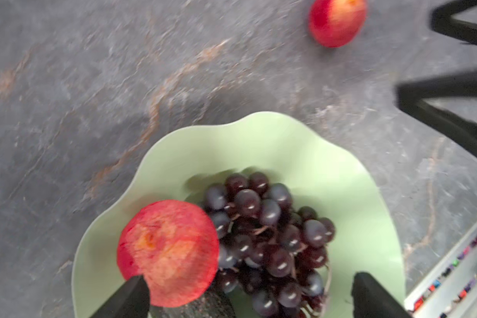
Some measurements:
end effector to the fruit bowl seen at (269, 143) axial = 11.9 cm
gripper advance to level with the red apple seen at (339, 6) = 20.2 cm
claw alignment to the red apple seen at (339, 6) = right: 9.1 cm, up: 8.4 cm
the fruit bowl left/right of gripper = right
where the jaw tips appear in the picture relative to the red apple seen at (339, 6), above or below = below
